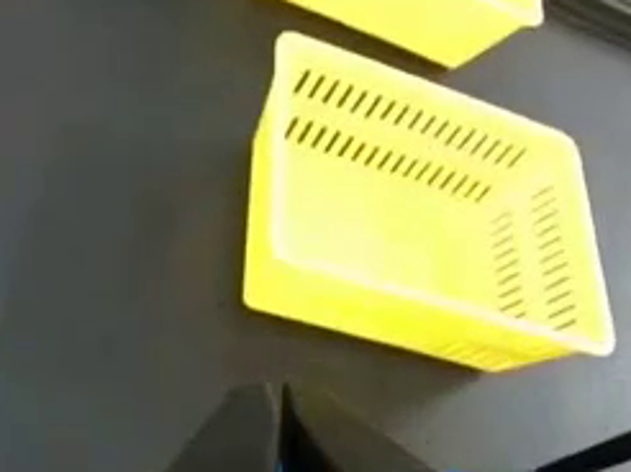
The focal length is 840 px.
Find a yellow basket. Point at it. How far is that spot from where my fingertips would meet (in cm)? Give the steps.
Where the fingertips would meet: pixel (297, 433), depth ≈ 10.9 cm
Yellow basket: pixel (421, 239), depth ≈ 39.5 cm
Ahead = object depth − fingertip depth = 39.5 − 10.9 = 28.6 cm
Right of the fingertips ≈ 8.6 cm
Down from the fingertips ≈ -4.2 cm
Distance = √(ahead² + right² + down²) = √(28.6² + 8.6² + (-4.2)²) = 30.2 cm
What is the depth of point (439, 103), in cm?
36.2
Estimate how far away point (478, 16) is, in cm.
42.2
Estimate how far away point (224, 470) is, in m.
0.079
